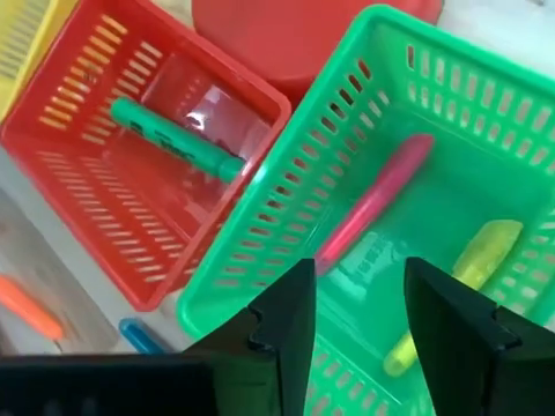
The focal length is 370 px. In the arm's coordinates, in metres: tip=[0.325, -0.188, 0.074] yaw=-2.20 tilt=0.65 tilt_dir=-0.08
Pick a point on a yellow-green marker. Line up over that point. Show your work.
Yellow-green marker: pixel (473, 272)
Where the gripper would land: (410, 272)
Error right in the picture: about 0.029 m
Error up in the picture: about 0.000 m
Picture right, in the arm's axes = (cos(yaw), sin(yaw)) = (cos(-2.20), sin(-2.20)) = (-0.589, -0.808)
Picture up, in the arm's axes = (-sin(yaw), cos(yaw)) = (0.808, -0.589)
Move = error right * picture right + error up * picture up = 0.029 * (-0.589, -0.808) + 0.000 * (0.808, -0.589) = (-0.017, -0.023) m
New position = tip + move = (0.325, -0.188) + (-0.017, -0.023) = (0.308, -0.211) m
Length of the move = sqrt((-0.017)^2 + (-0.023)^2) = 0.029 m
Lined up already (within 0.02 m)? 0.029 >= 0.02, so no
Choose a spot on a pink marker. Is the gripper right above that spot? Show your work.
Pink marker: pixel (374, 202)
Where the gripper would land: (410, 272)
Error right in the picture: about -0.013 m
Error up in the picture: about 0.034 m
Picture right, in the arm's axes = (cos(yaw), sin(yaw)) = (cos(-2.20), sin(-2.20)) = (-0.589, -0.808)
Picture up, in the arm's axes = (-sin(yaw), cos(yaw)) = (0.808, -0.589)
Move = error right * picture right + error up * picture up = -0.013 * (-0.589, -0.808) + 0.034 * (0.808, -0.589) = (0.035, -0.010) m
New position = tip + move = (0.325, -0.188) + (0.035, -0.010) = (0.360, -0.198) m
Length of the move = sqrt(0.035^2 + (-0.010)^2) = 0.036 m
Lined up (within 0.02 m)? 0.036 >= 0.02, so no
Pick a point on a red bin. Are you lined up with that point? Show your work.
Red bin: pixel (61, 110)
Where the gripper would land: (410, 272)
Error right in the picture: about -0.198 m
Error up in the picture: about 0.097 m
Picture right, in the arm's axes = (cos(yaw), sin(yaw)) = (cos(-2.20), sin(-2.20)) = (-0.589, -0.808)
Picture up, in the arm's axes = (-sin(yaw), cos(yaw)) = (0.808, -0.589)
Move = error right * picture right + error up * picture up = -0.198 * (-0.589, -0.808) + 0.097 * (0.808, -0.589) = (0.195, 0.103) m
New position = tip + move = (0.325, -0.188) + (0.195, 0.103) = (0.520, -0.085) m
Length of the move = sqrt(0.195^2 + 0.103^2) = 0.221 m
Lined up (within 0.02 m)? 0.221 >= 0.02, so no
